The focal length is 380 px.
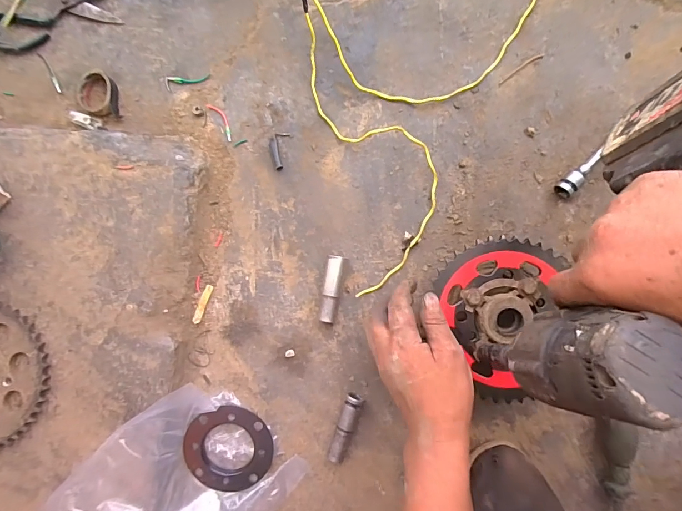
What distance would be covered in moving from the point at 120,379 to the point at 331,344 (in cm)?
24.2

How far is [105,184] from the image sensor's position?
1.491 ft

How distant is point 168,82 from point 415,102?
315 millimetres

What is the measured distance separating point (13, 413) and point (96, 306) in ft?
0.496

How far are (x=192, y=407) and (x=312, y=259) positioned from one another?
21.4cm

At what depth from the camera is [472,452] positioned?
0.437m

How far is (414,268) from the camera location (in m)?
0.453

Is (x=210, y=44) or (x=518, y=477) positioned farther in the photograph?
(x=210, y=44)

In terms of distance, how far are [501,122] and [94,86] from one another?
1.684 ft

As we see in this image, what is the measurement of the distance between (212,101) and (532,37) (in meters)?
0.395

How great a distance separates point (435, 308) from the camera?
1.232 ft

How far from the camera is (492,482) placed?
1.332 feet

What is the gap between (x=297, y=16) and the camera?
0.476m

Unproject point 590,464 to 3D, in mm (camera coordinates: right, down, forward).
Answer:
(284, 238, 439)

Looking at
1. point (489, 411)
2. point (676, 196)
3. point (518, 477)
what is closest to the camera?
point (676, 196)

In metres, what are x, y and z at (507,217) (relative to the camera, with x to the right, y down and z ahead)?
(0.195, -0.045, 0.450)

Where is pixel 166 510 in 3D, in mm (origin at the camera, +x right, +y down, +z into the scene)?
(-195, 286, 432)

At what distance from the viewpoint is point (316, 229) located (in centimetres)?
46.6

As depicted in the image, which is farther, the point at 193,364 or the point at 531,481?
the point at 193,364

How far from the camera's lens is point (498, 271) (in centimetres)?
39.6

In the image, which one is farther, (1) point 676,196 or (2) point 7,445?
(2) point 7,445

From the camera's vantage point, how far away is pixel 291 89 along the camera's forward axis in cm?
47.5

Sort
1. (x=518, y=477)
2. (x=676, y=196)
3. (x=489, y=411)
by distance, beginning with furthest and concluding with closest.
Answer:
(x=489, y=411) → (x=518, y=477) → (x=676, y=196)
